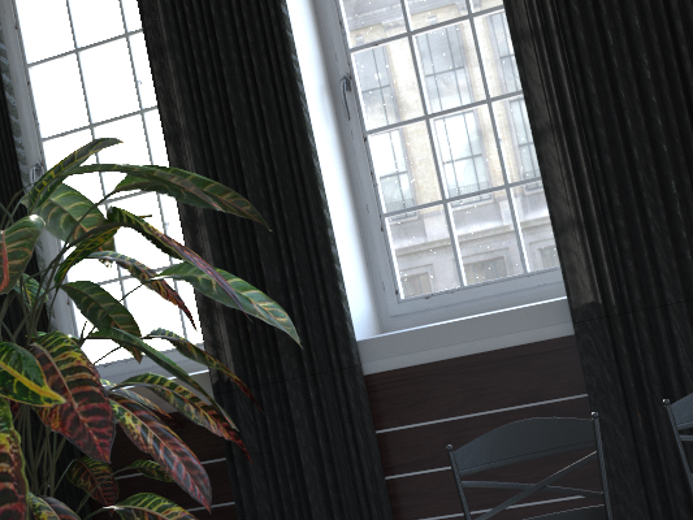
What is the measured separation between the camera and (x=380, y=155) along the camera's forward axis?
15.4 feet

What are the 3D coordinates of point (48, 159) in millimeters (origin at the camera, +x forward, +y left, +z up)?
(5333, 1331, 456)

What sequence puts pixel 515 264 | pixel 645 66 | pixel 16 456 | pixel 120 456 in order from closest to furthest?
1. pixel 16 456
2. pixel 645 66
3. pixel 515 264
4. pixel 120 456

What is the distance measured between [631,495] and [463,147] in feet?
4.91

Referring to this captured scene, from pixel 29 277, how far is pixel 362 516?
58.6 inches

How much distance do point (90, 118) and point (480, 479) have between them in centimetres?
238

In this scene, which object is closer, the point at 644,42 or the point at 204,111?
the point at 644,42

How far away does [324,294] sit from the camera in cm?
433

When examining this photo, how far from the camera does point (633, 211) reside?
384cm

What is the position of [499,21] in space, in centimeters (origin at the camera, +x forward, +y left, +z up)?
(446, -60, 94)

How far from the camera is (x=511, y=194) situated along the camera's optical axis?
4.45m

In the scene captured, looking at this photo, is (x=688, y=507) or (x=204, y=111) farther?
(x=204, y=111)

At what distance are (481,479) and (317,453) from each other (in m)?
0.63

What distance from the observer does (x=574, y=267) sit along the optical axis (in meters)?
3.96

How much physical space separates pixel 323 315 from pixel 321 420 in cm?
40

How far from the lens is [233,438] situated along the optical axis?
419 centimetres

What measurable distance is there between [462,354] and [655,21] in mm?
1370

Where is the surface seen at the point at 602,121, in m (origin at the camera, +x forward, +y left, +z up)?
(3.87, -0.88, 0.47)

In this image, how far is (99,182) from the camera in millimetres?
5229

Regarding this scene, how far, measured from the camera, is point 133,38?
514 cm

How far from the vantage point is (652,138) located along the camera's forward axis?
151 inches

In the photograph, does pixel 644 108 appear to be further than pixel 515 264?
No

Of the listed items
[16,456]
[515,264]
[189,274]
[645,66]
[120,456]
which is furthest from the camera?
[120,456]
